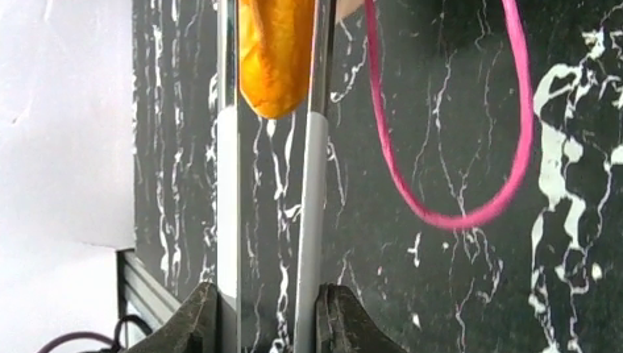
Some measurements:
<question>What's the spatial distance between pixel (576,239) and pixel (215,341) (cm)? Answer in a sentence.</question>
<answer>The Euclidean distance from pixel (576,239) to pixel (215,341) measures 14.4 centimetres.</answer>
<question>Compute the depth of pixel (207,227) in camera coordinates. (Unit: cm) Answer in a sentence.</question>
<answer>Pixel (207,227) appears at a camera distance of 50.0 centimetres.</answer>
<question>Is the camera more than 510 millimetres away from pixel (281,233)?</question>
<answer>no</answer>
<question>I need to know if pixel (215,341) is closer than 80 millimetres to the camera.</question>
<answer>no</answer>
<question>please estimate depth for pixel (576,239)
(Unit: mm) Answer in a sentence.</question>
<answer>Measured from the camera, pixel (576,239) is 202 millimetres away.</answer>
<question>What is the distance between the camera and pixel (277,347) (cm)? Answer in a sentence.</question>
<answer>In this image, the depth of pixel (277,347) is roughly 40.7 centimetres.</answer>
